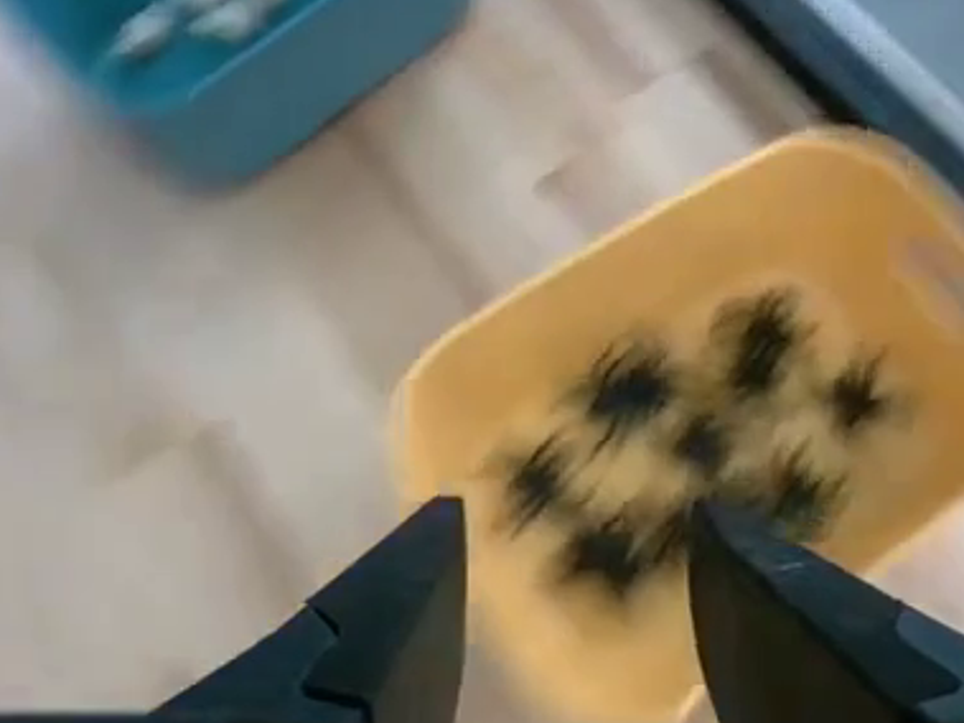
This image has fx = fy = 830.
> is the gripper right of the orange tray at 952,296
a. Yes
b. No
b
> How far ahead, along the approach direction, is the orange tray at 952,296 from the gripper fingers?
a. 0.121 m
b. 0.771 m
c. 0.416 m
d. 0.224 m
a
